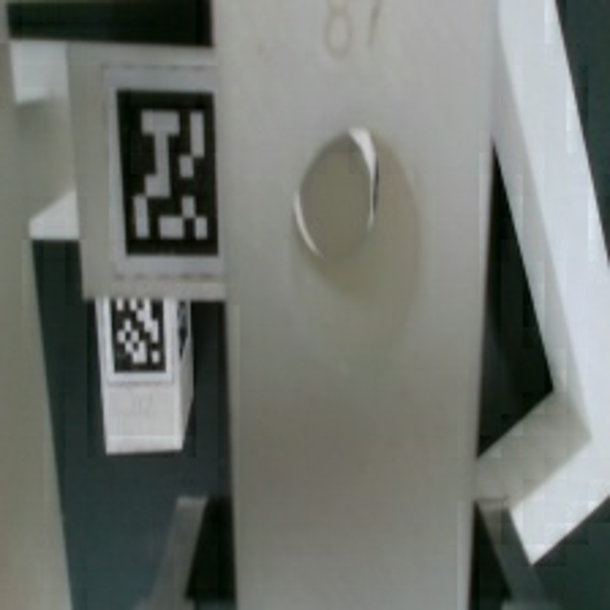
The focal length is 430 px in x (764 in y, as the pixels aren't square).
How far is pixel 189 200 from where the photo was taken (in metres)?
0.09

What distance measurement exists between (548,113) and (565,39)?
41 millimetres

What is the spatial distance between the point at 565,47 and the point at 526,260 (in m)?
0.05

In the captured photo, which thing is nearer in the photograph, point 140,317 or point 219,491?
point 140,317

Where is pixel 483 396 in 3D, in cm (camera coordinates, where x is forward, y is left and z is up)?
(21.2, -8.6, -2.7)

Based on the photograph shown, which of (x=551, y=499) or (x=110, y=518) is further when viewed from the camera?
(x=110, y=518)

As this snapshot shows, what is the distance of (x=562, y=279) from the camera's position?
0.564 feet

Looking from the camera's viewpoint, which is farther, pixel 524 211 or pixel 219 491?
pixel 219 491

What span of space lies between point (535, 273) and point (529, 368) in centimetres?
3.3

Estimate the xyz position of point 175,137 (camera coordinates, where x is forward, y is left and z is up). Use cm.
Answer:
(9.0, 2.8, 1.9)

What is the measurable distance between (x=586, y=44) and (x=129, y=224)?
7.54 inches

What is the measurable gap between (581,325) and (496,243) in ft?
0.13

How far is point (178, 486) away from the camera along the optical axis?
21.4 centimetres

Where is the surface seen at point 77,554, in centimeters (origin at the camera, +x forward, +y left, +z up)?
(21.8, 11.7, -7.2)

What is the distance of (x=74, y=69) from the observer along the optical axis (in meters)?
0.09

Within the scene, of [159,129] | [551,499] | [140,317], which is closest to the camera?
[159,129]

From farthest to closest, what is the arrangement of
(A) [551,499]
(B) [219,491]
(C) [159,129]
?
(B) [219,491], (A) [551,499], (C) [159,129]

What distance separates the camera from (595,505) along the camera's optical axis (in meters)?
0.19

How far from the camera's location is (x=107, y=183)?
0.301 feet

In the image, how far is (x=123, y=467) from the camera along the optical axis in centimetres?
21.1

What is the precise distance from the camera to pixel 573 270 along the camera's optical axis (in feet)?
0.56

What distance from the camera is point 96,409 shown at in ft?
0.67
